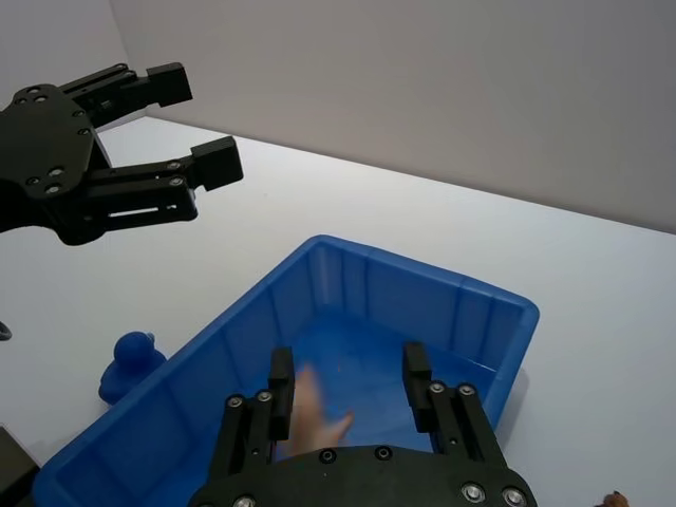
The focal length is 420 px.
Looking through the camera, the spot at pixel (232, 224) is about 0.50 metres away.
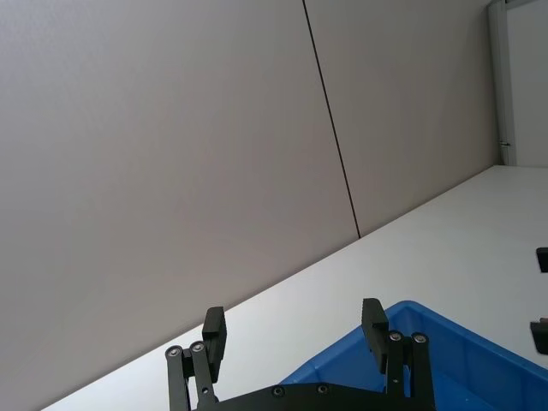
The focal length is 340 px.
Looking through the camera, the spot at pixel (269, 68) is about 0.52 metres away.
